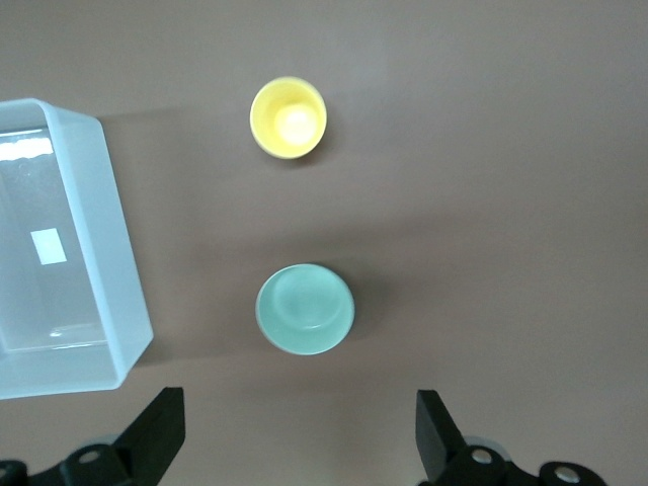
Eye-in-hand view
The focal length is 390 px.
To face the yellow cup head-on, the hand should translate 4 cm left and 20 cm up.
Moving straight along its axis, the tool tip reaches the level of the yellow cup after 32 cm.
